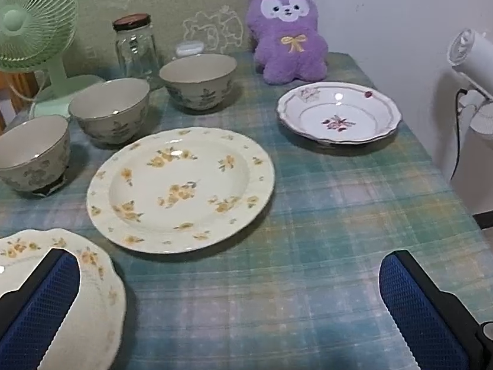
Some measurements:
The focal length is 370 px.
Swiping on a touchscreen showing this image from the green fan straight over to the purple plush, would the swipe go right or left? Right.
Quick one: tapping the green fan to move it nearer the purple plush. right or left side, as seen in the image? Left.
